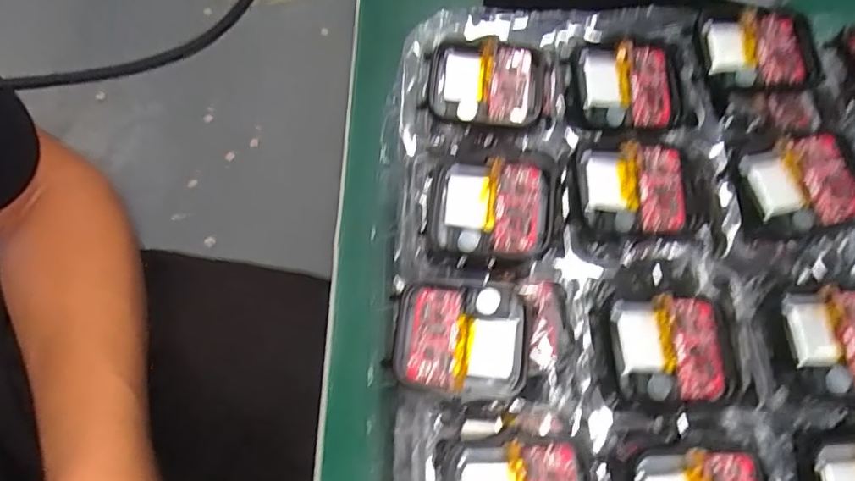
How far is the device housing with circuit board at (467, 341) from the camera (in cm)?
18.0
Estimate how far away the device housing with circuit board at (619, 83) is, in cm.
21.2
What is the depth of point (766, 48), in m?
0.208
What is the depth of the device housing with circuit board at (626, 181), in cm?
19.5
